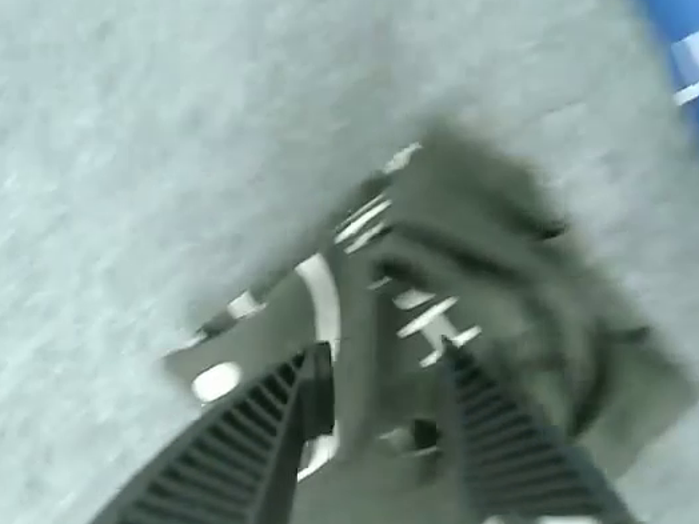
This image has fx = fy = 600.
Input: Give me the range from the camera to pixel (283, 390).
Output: approximately 0.114 metres
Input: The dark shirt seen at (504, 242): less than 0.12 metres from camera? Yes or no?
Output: no
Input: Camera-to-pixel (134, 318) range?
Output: approximately 0.254 metres
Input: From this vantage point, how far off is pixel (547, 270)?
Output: approximately 0.216 metres
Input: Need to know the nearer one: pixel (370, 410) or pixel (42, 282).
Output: pixel (370, 410)
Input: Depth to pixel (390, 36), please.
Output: approximately 0.251 metres
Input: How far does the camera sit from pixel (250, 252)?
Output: approximately 0.249 metres
